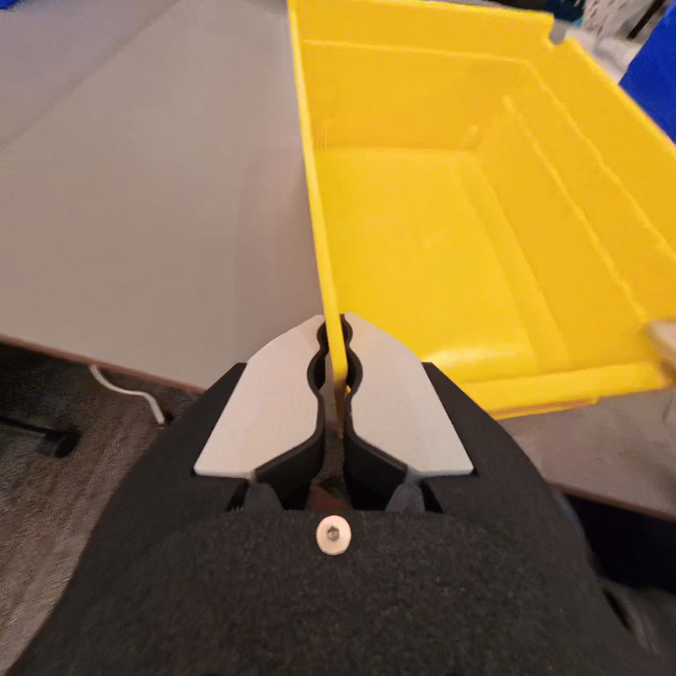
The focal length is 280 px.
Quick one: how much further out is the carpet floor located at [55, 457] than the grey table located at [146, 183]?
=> around 0.466 metres
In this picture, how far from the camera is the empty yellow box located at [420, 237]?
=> around 0.249 metres
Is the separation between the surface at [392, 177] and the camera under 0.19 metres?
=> no
